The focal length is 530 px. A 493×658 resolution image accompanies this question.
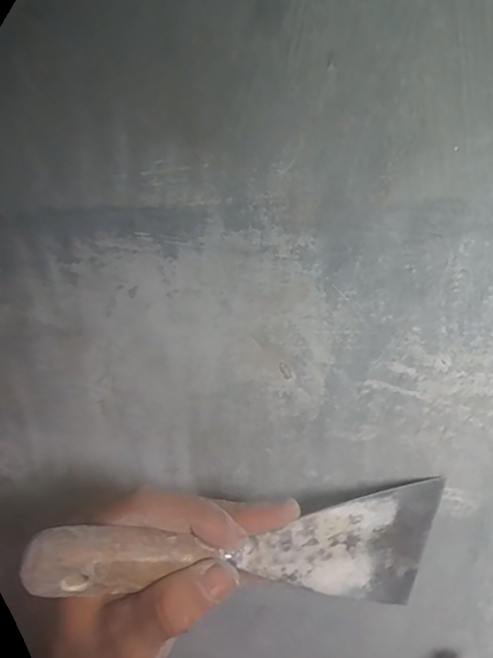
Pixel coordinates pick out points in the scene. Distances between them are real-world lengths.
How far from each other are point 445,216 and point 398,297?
38 millimetres

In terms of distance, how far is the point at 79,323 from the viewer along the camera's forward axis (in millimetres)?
286

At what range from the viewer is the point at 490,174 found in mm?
204

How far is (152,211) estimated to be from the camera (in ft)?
0.827

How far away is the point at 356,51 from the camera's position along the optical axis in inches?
8.21

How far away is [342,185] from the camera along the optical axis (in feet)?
0.727

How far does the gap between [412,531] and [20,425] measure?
0.231m

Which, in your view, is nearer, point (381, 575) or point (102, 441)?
point (381, 575)

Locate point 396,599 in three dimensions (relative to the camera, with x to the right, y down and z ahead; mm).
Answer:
(73, 132, 257)

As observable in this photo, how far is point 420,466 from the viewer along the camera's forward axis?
0.797 ft

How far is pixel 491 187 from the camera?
204 millimetres

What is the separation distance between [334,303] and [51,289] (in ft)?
0.509

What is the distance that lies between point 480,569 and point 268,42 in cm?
25.3

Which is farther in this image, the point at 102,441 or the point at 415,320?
the point at 102,441

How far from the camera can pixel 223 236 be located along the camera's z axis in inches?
9.68

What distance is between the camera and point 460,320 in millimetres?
220

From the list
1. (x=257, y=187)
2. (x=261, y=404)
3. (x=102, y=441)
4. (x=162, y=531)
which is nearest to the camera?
(x=162, y=531)

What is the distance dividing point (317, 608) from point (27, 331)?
219 millimetres

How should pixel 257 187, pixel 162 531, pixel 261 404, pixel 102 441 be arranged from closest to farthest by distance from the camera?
1. pixel 162 531
2. pixel 257 187
3. pixel 261 404
4. pixel 102 441

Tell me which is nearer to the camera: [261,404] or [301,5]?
[301,5]

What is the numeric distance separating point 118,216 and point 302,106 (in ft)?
0.339

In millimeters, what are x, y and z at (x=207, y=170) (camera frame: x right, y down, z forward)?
(-18, -72, 240)

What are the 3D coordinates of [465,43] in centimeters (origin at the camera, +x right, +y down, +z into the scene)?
(8.1, -10.6, 19.5)
